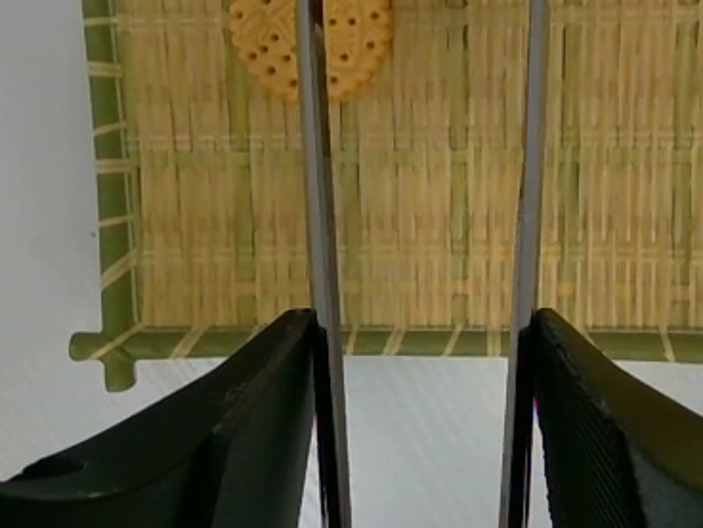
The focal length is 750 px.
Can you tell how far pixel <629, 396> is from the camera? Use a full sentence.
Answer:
The camera sees pixel <629, 396> at a depth of 9.7 centimetres.
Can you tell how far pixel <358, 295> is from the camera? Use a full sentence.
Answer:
The camera sees pixel <358, 295> at a depth of 24.4 centimetres.
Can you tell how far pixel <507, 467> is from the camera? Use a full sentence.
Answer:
The camera sees pixel <507, 467> at a depth of 25.9 centimetres.
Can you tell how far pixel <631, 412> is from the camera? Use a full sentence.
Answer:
The camera sees pixel <631, 412> at a depth of 9.1 centimetres.
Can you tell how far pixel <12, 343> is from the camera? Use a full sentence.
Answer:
The camera sees pixel <12, 343> at a depth of 27.2 centimetres.
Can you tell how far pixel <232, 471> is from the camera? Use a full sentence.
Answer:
The camera sees pixel <232, 471> at a depth of 9.0 centimetres.
